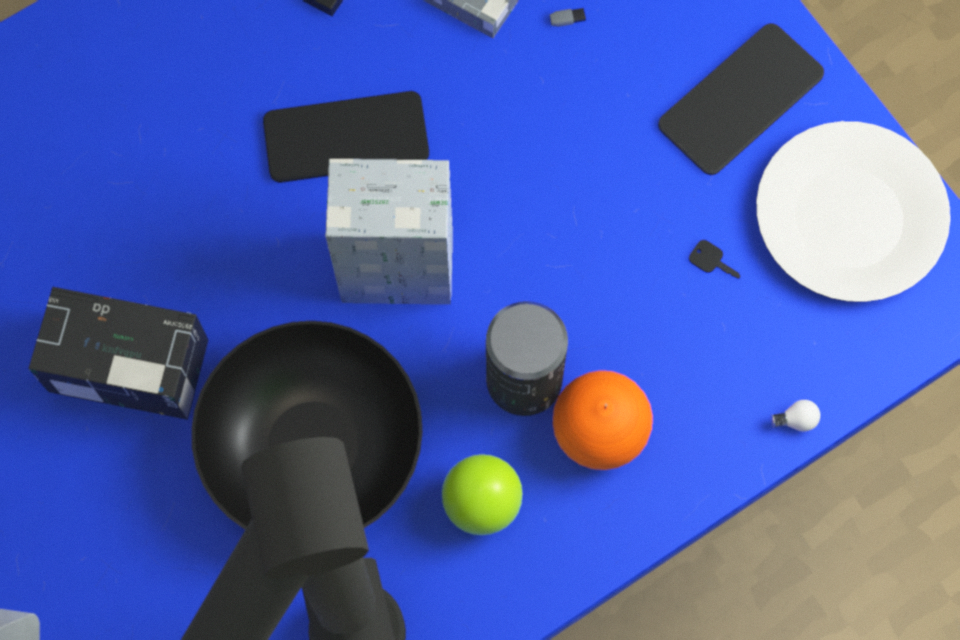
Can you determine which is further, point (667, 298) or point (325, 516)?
point (667, 298)

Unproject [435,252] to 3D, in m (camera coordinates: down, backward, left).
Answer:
(-0.054, -1.456, 0.036)

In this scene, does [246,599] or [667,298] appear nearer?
[246,599]

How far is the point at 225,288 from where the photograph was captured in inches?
62.54

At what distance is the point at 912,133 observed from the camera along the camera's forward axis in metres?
2.378

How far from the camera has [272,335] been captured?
1526mm

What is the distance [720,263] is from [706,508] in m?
0.219

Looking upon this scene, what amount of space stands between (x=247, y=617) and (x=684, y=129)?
0.743 meters

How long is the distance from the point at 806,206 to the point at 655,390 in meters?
0.218

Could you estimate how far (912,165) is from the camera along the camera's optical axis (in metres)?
1.603

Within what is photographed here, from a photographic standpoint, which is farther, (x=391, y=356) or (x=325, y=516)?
(x=391, y=356)

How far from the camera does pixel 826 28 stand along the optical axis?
2426 millimetres

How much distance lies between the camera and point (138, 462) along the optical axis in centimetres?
154.1

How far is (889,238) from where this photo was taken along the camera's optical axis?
1596mm

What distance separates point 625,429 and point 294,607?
0.312 metres

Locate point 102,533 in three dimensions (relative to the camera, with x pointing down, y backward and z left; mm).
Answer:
(180, -1522, 318)

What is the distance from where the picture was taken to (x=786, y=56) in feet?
5.400
